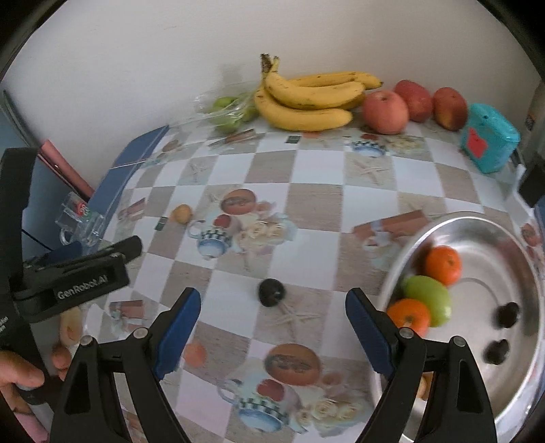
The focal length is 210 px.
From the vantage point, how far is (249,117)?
356mm

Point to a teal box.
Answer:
(489, 138)

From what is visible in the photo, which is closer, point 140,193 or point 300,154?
point 300,154

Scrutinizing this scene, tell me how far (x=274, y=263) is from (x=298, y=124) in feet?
0.713

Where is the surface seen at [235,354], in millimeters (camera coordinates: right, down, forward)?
(-35, 119, 181)

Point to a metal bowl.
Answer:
(477, 225)

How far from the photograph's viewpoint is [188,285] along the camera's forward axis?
234mm

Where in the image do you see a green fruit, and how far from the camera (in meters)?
[427, 298], 0.128 meters

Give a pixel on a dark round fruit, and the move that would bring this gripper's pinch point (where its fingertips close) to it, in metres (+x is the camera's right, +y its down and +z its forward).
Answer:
(271, 292), offset (-0.001, 0.016, 0.055)

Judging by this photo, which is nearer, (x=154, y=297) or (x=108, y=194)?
(x=154, y=297)

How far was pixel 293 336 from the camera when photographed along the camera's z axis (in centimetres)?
17.7

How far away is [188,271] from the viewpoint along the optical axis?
24.4 cm

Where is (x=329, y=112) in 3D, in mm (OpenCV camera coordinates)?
(88, -183, 268)

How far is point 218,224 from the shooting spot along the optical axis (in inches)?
10.43

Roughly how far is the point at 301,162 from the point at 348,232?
0.120 metres

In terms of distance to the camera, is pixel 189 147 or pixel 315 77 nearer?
pixel 315 77

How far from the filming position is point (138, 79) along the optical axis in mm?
383

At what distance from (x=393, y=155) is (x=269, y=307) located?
0.251 metres

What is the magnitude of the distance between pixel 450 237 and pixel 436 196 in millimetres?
66

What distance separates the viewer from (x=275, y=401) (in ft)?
0.483

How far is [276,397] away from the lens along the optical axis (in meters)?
0.150
